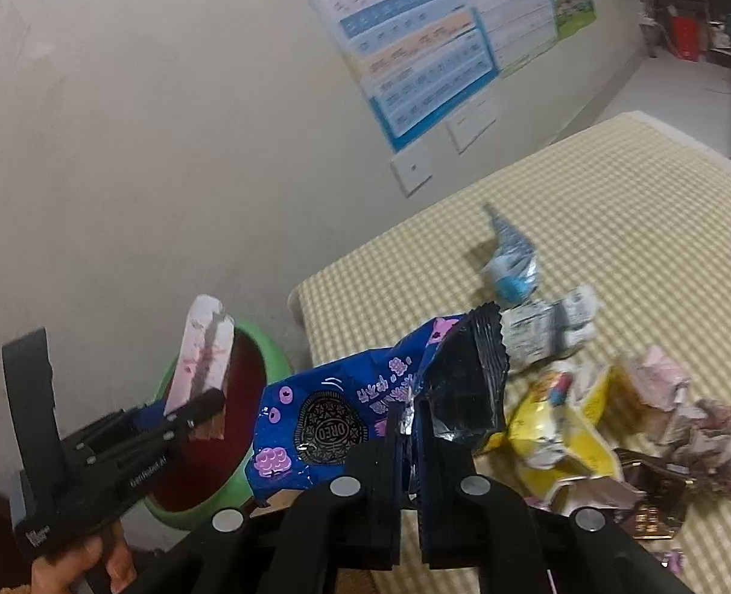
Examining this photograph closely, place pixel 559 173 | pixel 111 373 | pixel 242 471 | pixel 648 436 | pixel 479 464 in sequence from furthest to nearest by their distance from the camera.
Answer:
pixel 111 373
pixel 559 173
pixel 242 471
pixel 479 464
pixel 648 436

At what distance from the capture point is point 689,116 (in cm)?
92.6

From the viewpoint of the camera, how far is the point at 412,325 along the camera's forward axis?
1.096 ft

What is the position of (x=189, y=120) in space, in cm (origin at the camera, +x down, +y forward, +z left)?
(-25.8, 45.4, 26.2)

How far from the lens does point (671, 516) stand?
131mm

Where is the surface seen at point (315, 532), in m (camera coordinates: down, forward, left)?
(0.045, 0.060, 0.011)

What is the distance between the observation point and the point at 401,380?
0.14 meters

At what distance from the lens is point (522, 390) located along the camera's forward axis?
9.58 inches

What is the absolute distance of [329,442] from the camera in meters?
0.14

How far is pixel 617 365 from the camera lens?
0.604 ft

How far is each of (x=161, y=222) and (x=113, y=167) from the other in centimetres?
11.7

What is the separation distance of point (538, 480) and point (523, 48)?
1051 mm

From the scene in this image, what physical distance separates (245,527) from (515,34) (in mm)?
1093

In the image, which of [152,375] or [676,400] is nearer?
[676,400]

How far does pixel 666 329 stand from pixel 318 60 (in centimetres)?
61.1

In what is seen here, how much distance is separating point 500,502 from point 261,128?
588 millimetres

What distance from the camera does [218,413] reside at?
0.783 ft

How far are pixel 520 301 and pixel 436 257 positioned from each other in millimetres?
118

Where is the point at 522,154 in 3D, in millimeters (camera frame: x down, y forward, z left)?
(-419, 937, -437)

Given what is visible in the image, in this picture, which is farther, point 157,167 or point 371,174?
point 371,174

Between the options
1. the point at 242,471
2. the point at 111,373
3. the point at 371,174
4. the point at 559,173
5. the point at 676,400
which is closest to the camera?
the point at 676,400

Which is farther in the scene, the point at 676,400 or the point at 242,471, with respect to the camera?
the point at 242,471

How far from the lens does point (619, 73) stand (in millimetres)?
1158
